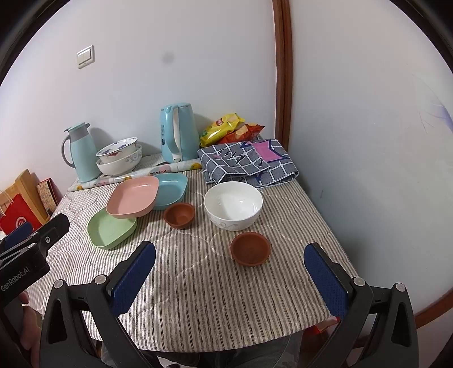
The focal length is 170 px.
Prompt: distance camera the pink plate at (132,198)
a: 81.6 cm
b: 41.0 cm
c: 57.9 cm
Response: b: 41.0 cm

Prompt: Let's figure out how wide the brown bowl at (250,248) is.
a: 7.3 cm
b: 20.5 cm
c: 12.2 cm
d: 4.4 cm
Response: a: 7.3 cm

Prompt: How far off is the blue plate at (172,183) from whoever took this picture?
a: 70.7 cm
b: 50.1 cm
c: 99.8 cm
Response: b: 50.1 cm

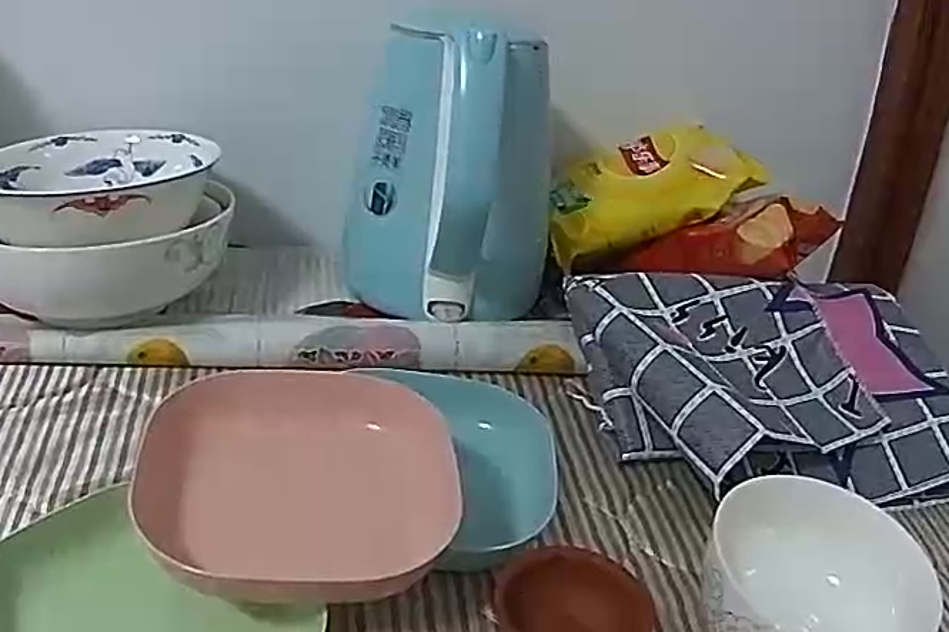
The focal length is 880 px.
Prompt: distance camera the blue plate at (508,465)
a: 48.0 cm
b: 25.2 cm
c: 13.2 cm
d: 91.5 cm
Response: a: 48.0 cm

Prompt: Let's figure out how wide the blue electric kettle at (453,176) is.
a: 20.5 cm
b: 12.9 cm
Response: b: 12.9 cm

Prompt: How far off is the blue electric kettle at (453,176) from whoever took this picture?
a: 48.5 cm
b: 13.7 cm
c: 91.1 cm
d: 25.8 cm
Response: a: 48.5 cm

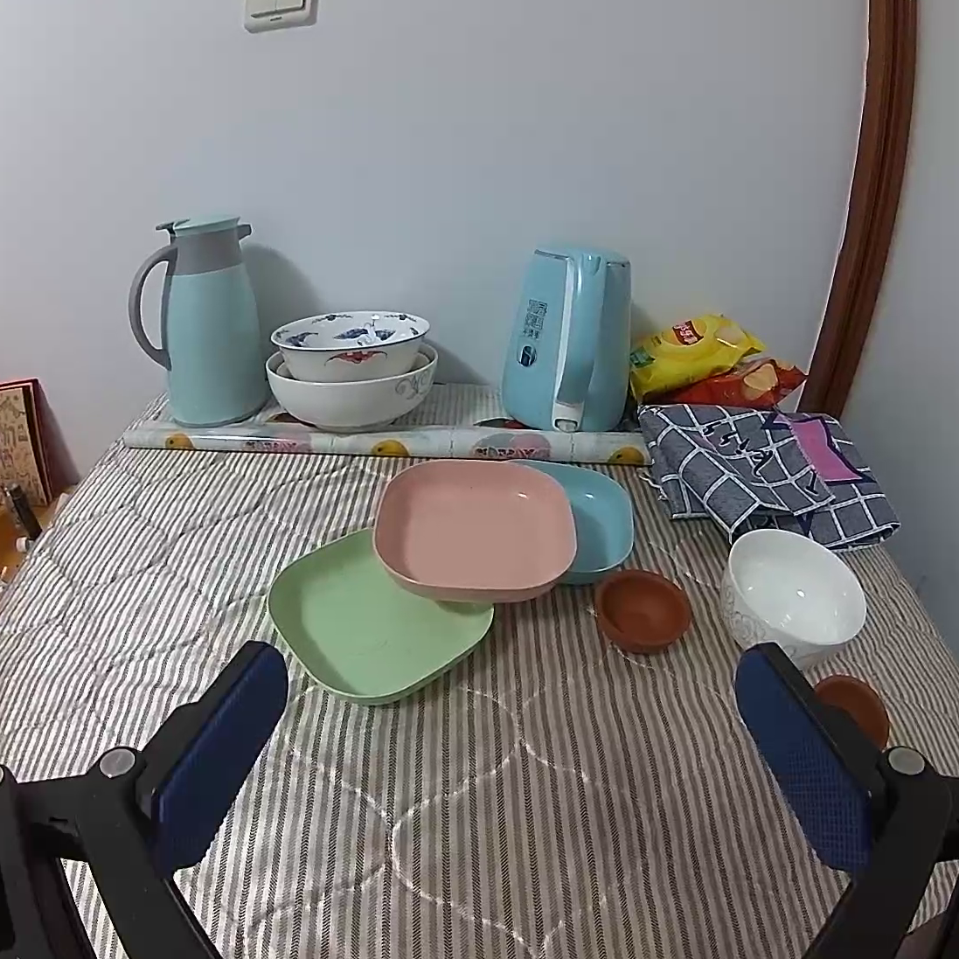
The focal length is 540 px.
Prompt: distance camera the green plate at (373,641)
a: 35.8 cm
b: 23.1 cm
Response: a: 35.8 cm

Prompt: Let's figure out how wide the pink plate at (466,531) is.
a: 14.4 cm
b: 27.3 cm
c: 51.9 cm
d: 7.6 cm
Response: a: 14.4 cm

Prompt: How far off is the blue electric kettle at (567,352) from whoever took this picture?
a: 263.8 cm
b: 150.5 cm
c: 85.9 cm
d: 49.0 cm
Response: d: 49.0 cm

